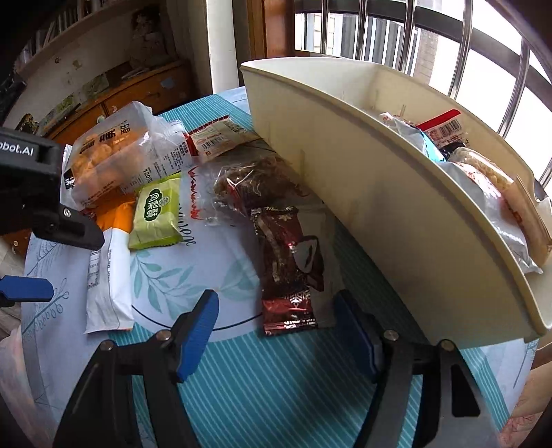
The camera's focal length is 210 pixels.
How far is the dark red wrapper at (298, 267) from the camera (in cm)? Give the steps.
Actual size: about 3.6 cm
Edge pixels: (264, 271), (323, 265)
Size in pixels = sqrt((323 - 264)^2 + (271 - 265)^2) = 59 px
Depth = focal length * actual size / size in pixels = 210 * 3.6 / 59 = 12.8 cm
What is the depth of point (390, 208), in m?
0.09
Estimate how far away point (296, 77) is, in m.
0.21
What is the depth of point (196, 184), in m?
0.19
